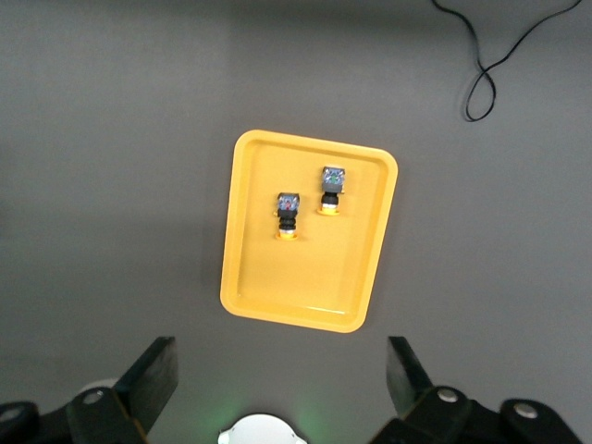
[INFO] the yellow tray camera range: 664 millimetres
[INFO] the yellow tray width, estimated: 266 millimetres
